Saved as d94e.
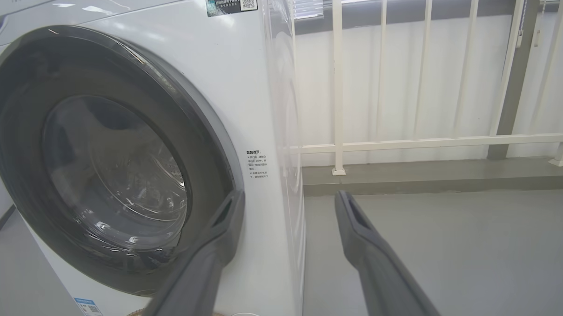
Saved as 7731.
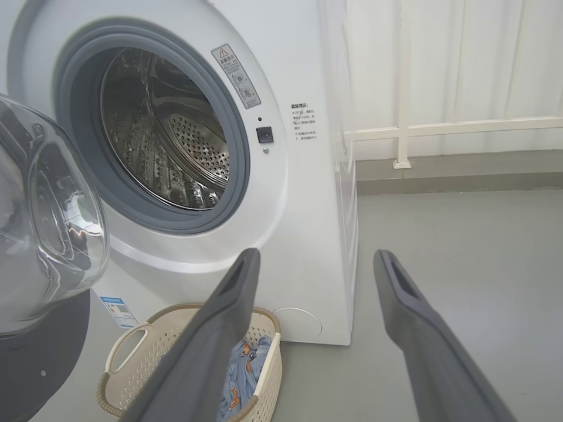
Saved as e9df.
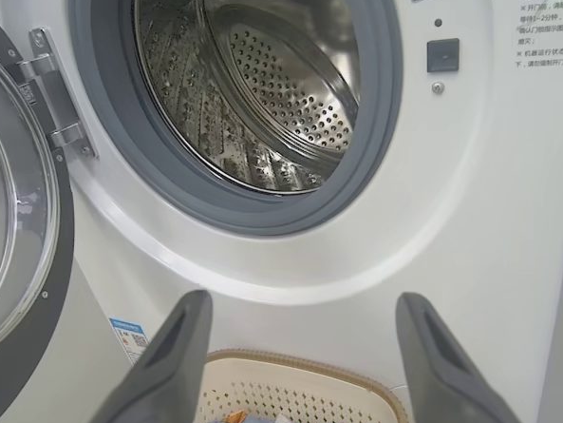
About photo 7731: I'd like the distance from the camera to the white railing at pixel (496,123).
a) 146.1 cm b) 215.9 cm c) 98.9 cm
c
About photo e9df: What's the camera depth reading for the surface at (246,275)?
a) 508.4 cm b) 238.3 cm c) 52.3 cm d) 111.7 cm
c
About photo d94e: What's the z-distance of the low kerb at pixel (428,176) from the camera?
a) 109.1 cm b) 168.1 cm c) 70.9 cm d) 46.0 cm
a
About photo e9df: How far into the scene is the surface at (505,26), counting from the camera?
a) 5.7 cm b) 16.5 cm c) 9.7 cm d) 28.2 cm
d
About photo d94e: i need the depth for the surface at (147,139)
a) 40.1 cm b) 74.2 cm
a
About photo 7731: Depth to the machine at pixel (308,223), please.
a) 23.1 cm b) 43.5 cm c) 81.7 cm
b
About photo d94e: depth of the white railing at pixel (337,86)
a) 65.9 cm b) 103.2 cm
b
